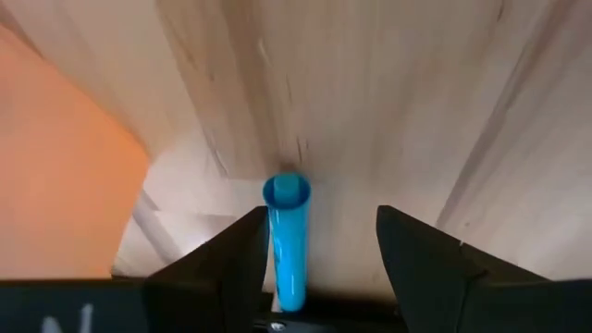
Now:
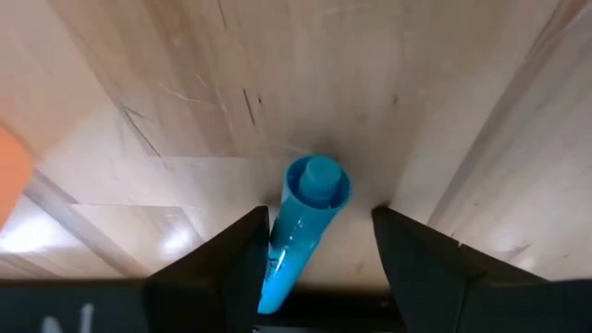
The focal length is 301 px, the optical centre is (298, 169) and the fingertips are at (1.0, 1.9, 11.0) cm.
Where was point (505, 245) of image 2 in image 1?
[503, 253]
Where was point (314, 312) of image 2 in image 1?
[333, 314]
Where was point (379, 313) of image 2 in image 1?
[391, 319]
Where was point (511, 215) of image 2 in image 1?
[506, 225]
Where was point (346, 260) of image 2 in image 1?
[364, 268]
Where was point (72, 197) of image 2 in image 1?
[156, 205]
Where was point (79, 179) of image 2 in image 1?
[165, 192]
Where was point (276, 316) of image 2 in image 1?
[297, 315]
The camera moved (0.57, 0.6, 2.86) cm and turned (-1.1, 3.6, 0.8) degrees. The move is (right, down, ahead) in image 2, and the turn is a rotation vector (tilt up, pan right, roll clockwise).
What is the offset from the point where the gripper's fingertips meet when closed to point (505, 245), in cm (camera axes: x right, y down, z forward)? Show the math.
Match in image 1: (503, 253)
Lens distortion: small
Without the rotation = (503, 253) rotated by (1.1, -3.6, -0.8) degrees = (477, 241)
Shift in x = 477 - 505 = -28 px
Pixels from centre = 477 - 298 = 179 px
Depth = (focal length × move right - pixels from centre × move ahead) / shift = (301 × 0.57 - 179 × 2.86) / (-28) = (171.57 - 511.94) / (-28) = -340.37 / (-28) = 12.2 cm
Right of the camera = (x - centre x) × depth / focal length = (505 - 298) × 12.2 / 301 = 8.4 cm
Down from the camera = (y - centre y) × depth / focal length = (245 - 169) × 12.2 / 301 = 3.1 cm
From the fingertips = (right, down, depth) - fingertips = (8.4, 3.1, 12.2) - (1.0, 1.9, 11.0) = (7.4, 1.2, 1.2) cm
Between the fingers? no
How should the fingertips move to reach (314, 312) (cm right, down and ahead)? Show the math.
Match in image 1: (333, 314)
Lens distortion: small, but there's too little parallax to triangulate reliably
Depth by eye ≈ 17.8 cm
Right of the camera = (x - centre x) × depth / focal length = (314 - 298) × 17.8 / 301 = 0.9 cm
Down from the camera = (y - centre y) × depth / focal length = (312 - 169) × 17.8 / 301 = 8.5 cm
From the fingertips = (right, down, depth) - fingertips = (0.9, 8.5, 17.8) - (1.0, 1.9, 11.0) = (-0.1, 6.6, 6.8) cm
Between the fingers? no
